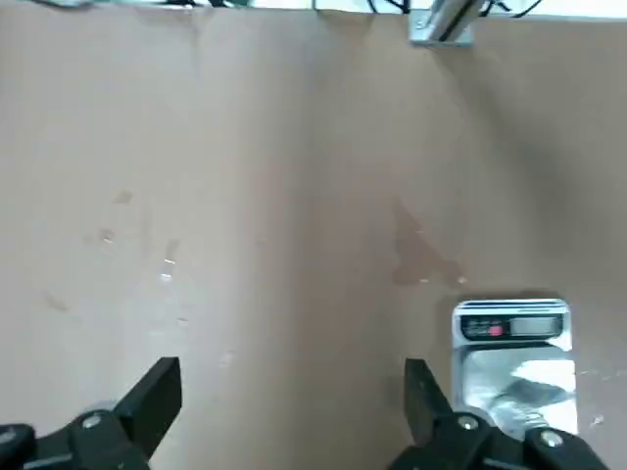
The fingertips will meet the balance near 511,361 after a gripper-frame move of 0.243 meters right, 0.135 meters down and 0.293 meters forward.
